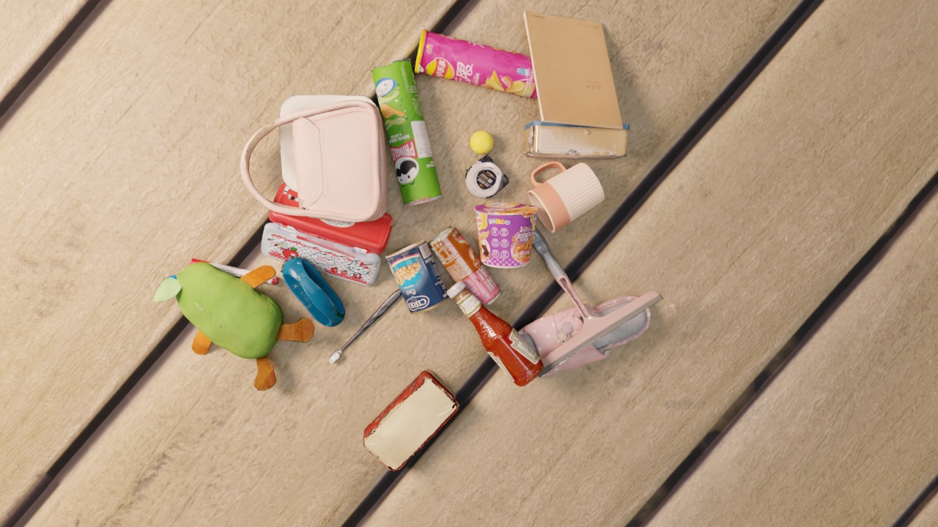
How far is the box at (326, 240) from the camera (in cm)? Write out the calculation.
Edge pixels: (268, 216), (384, 250)
Real span parallel to the image plane ≈ 20.5 cm
Span in pixels = √((384 − 268)² + (250 − 216)²) = 121 px
Focal length ≈ 670 px
Distance = focal length × real span / span in pixels = 670 × 20.5 / 121 = 113.5 cm
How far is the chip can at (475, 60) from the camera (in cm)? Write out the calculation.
Edge pixels: (417, 50), (533, 77)
Real span parallel to the image plane ≈ 19.9 cm
Span in pixels = √((533 − 417)² + (77 − 50)²) = 119 px
Distance = focal length × real span / span in pixels = 670 × 19.9 / 119 = 112.0 cm
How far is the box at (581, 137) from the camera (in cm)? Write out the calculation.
Edge pixels: (525, 138), (627, 144)
Real span parallel to the image plane ≈ 17.6 cm
Span in pixels = √((627 − 525)² + (144 − 138)²) = 102 px
Distance = focal length × real span / span in pixels = 670 × 17.6 / 102 = 115.6 cm
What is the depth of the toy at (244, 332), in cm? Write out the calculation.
Edge pixels: (184, 267), (274, 384)
Real span parallel to the image plane ≈ 24.5 cm
Span in pixels = √((274 − 184)² + (384 − 267)²) = 148 px
Distance = focal length × real span / span in pixels = 670 × 24.5 / 148 = 110.9 cm
